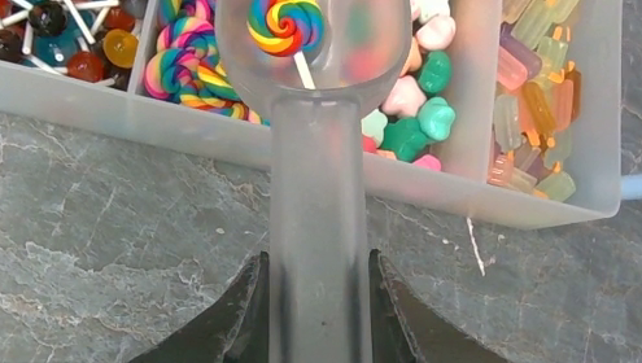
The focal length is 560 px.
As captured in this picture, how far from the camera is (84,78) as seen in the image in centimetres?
22.3

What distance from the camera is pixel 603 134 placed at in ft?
0.89

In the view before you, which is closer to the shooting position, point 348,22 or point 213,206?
point 348,22

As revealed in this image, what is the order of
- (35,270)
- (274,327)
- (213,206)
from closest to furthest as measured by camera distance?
(274,327)
(35,270)
(213,206)

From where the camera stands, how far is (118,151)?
9.53 inches

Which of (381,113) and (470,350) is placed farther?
(381,113)

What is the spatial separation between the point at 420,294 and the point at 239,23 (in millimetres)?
165

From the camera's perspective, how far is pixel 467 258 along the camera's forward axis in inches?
11.36

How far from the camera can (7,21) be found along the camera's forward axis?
0.710 feet

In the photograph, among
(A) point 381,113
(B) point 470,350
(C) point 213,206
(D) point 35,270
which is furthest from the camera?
(A) point 381,113

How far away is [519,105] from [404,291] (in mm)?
195

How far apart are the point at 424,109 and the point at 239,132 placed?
0.338ft

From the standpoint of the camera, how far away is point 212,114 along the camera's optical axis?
0.652 ft

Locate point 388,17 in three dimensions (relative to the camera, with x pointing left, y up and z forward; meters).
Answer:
(-0.020, 0.049, 0.170)

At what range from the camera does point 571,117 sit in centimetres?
29.1

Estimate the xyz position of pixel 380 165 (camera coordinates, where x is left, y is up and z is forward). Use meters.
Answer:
(-0.024, 0.006, 0.223)

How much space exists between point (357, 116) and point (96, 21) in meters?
0.14

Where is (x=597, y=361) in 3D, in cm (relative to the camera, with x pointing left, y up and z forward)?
(-15.3, -10.0, 30.3)

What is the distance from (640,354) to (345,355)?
0.26m

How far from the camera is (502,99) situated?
27.7 centimetres

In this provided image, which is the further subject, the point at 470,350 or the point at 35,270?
the point at 35,270

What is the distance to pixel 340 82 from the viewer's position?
17.0cm

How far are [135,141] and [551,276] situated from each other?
0.23 m
